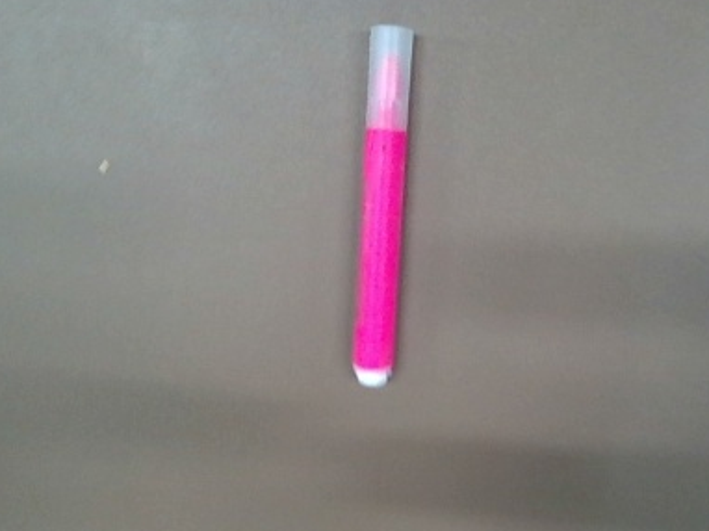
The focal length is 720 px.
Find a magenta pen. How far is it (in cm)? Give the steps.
Position in the image: (390, 67)
Edge pixels: (372, 387), (392, 27)
Size in the image = sqrt((392 - 372)^2 + (387 - 27)^2) = 361 px
Physical size ≈ 13.5 cm
Depth = focal length * physical size / size in the image = 720 * 13.5 / 361 = 26.9 cm
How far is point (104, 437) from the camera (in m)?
0.31
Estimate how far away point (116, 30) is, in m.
0.27
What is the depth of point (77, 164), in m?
0.28
